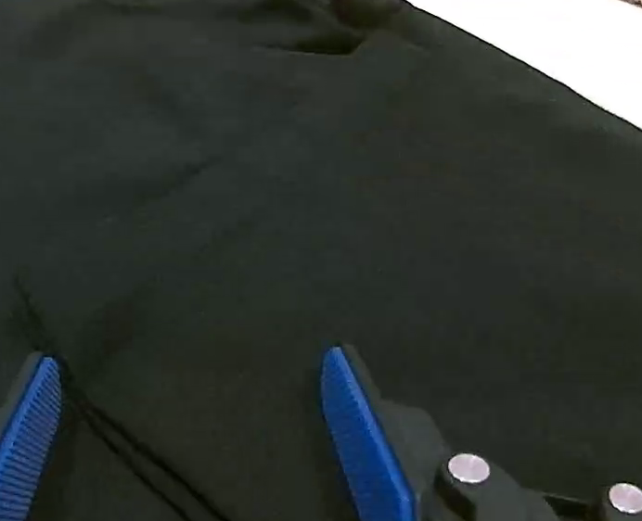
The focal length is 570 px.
How far do you reckon the pants located at <287, 207> is from the spot at pixel <430, 333> in centimetres? Number only.

5.7

How far do you reckon the spot at pixel <302, 364> is from the spot at pixel <641, 504> in centimetres? Number only.

8.1

How far do you reckon the spot at pixel <469, 239> is from the spot at pixel <317, 391> in centimetres? Number only.

6.2

How far do you reckon the spot at pixel <247, 369> is from the spot at pixel <417, 301> in centimetres? Number only.

4.5

Guess how far the spot at pixel <417, 301> is from the lens. In centimetres, please. Number only.

14.2

40 centimetres — is the pants located at <287, 207> closer than that to the camera?

yep

Distance of the spot at pixel <641, 504> from the lens in centimetres? Number only.

7.3

